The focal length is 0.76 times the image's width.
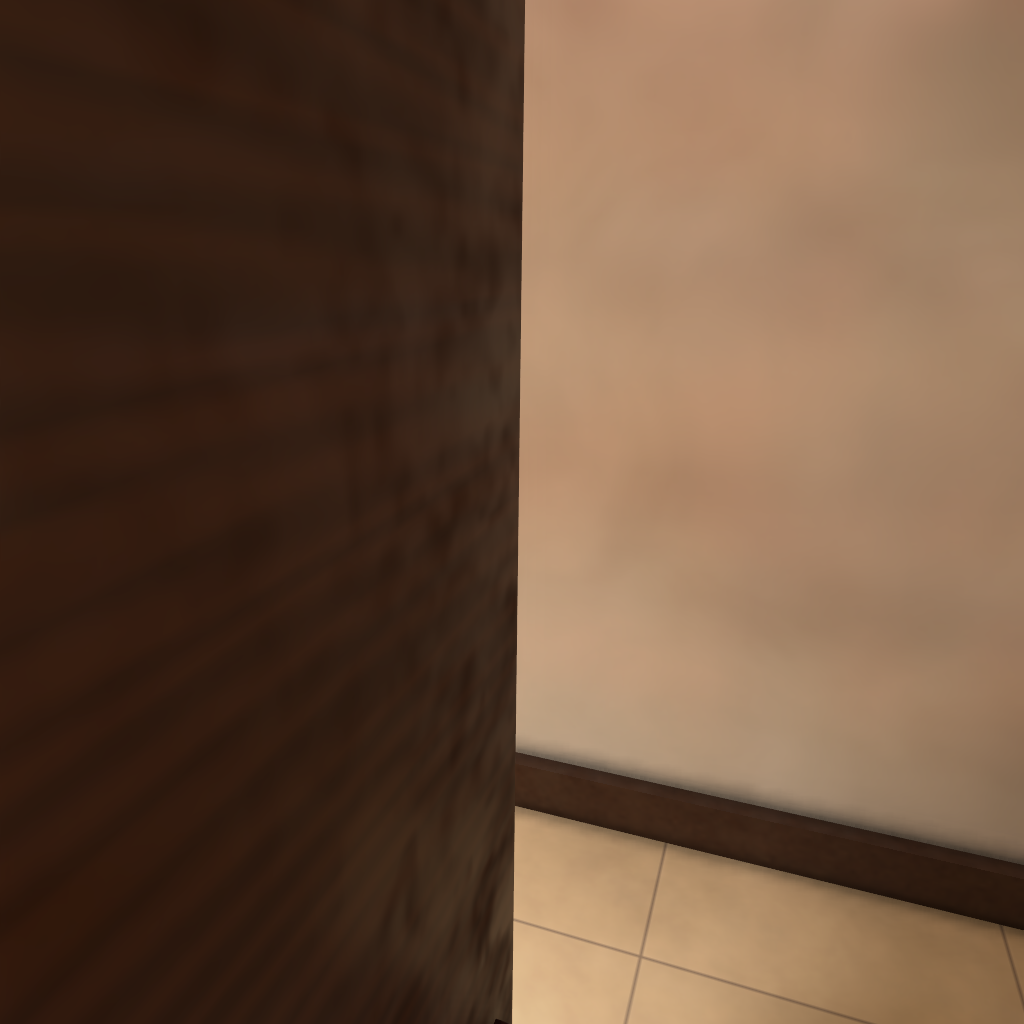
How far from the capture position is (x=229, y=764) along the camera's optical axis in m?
0.18

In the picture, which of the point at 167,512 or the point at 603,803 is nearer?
the point at 167,512

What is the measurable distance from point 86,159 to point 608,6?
47.18 inches

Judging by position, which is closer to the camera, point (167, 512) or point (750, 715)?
point (167, 512)

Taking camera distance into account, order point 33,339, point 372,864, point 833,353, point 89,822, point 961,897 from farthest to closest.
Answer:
point 961,897
point 833,353
point 372,864
point 89,822
point 33,339

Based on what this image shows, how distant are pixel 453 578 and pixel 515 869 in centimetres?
126.0

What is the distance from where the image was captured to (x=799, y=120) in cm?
107.5

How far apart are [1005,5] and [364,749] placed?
1.20m

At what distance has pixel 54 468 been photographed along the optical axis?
12.9 centimetres

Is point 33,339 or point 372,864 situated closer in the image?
point 33,339

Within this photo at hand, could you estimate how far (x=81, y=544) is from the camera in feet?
0.45

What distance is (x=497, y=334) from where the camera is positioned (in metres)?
0.32

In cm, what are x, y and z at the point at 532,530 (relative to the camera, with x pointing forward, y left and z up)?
(140.3, -3.7, -3.3)

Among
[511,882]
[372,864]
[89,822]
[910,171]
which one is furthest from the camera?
[910,171]

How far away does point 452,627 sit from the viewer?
30.8 centimetres

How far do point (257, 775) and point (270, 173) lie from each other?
14.1 cm

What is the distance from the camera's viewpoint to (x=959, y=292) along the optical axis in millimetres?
1076

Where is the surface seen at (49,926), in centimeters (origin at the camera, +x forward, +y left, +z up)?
(13.9, 8.2, -7.3)

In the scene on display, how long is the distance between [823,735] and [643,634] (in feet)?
1.13

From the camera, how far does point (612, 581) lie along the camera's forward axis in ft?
4.54

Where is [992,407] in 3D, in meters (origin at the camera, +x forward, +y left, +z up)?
(1.105, -0.677, 0.147)

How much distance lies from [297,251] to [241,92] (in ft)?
0.11

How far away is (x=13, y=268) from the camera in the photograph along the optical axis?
0.12 metres
